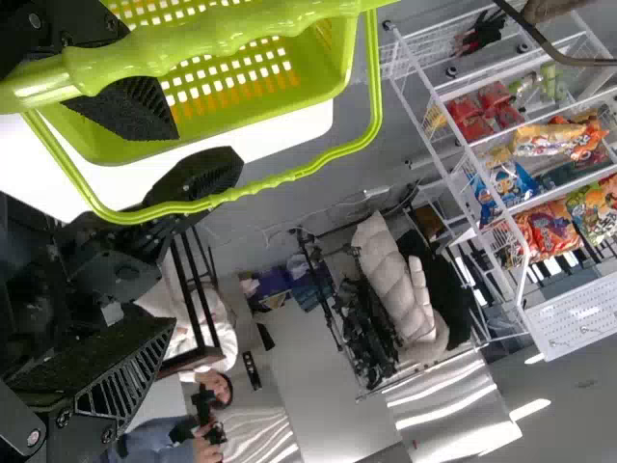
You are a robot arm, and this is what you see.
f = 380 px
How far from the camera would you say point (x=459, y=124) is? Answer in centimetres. 155.8 cm.
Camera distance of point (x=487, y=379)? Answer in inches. 136.5 in.
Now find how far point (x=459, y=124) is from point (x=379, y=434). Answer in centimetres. 351.3 cm.
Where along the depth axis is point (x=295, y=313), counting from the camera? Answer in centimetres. 473.9 cm.
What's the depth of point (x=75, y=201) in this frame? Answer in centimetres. 73.5 cm.
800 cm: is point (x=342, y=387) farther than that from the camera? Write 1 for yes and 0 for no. 0
